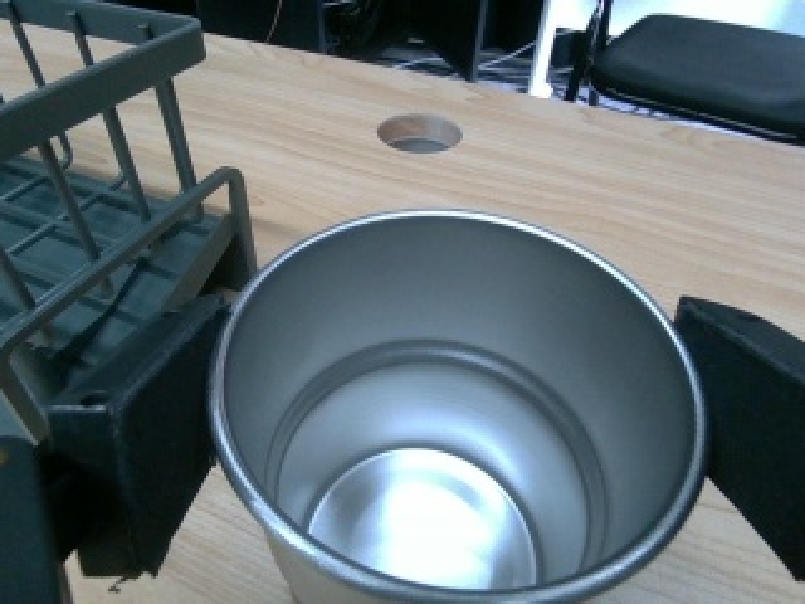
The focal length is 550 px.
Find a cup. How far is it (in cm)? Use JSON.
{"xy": [456, 398], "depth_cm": 13.4}
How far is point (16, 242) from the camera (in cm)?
17.8
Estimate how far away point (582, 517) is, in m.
0.106
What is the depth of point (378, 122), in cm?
33.2
